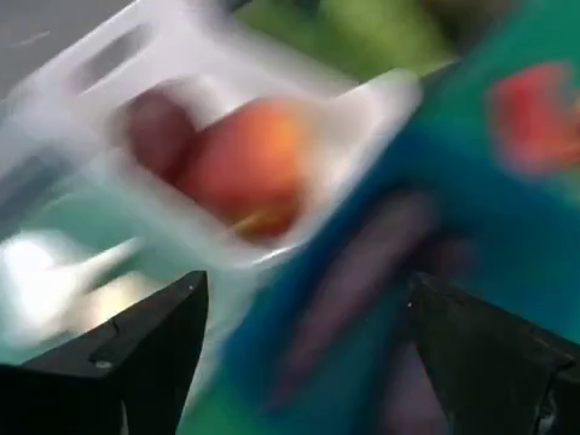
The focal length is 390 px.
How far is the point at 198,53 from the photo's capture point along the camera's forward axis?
0.956 ft

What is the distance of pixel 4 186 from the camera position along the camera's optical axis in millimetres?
243

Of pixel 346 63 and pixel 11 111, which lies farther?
pixel 346 63

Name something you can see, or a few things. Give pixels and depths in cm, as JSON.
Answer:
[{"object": "white bin", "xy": [249, 145], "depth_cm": 20.5}]

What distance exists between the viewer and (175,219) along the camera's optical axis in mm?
190

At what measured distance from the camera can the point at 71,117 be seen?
225 millimetres

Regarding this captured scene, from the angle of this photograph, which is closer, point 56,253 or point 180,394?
point 180,394

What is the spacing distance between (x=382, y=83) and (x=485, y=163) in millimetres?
77

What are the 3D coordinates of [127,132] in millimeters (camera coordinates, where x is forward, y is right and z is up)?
(242, -102, 54)

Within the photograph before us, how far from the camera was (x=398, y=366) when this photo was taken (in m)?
0.20

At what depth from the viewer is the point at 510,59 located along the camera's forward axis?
0.30m

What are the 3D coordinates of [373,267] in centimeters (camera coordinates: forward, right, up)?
(21.9, 4.6, -2.8)

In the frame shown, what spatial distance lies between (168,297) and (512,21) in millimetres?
352

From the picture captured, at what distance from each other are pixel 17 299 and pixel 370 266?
22.2 centimetres

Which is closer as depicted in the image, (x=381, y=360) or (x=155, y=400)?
(x=155, y=400)

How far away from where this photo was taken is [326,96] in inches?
10.20

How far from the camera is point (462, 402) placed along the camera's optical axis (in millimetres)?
82

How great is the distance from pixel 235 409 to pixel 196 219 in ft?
0.35
